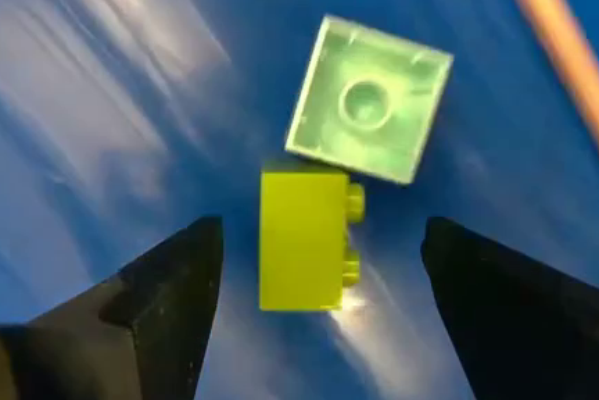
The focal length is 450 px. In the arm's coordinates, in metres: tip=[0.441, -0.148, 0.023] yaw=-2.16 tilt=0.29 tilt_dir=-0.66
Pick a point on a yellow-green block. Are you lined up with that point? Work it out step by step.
Yellow-green block: at (304, 240)
Going straight down, the gripper lands at: (327, 232)
Gap right in the image ≈ -0.006 m
Gap up in the image ≈ 0.002 m
Image right, in the arm's axes = (cos(yaw), sin(yaw)) = (cos(-2.16), sin(-2.16)) = (-0.556, -0.831)
Image up, in the arm's axes = (-sin(yaw), cos(yaw)) = (0.831, -0.556)
Move = gap right * image right + gap up * image up = -0.006 * (-0.556, -0.831) + 0.002 * (0.831, -0.556) = (0.005, 0.004) m
New position = tip + move = (0.441, -0.148) + (0.005, 0.004) = (0.446, -0.144) m
Length of the move = sqrt(0.005^2 + 0.004^2) = 0.006 m
Lined up (within 0.02 m)? 0.006 < 0.02, so yes
